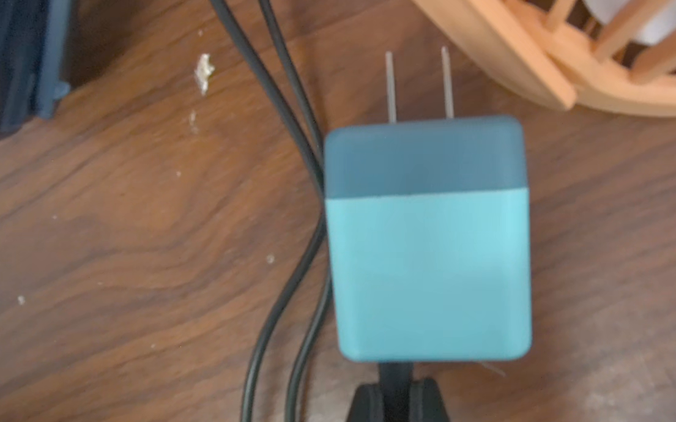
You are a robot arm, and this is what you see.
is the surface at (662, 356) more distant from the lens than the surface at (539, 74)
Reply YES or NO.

YES.

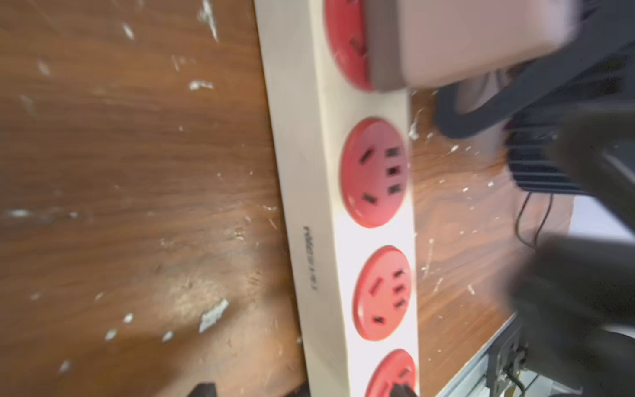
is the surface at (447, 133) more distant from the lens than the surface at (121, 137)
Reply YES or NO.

YES.

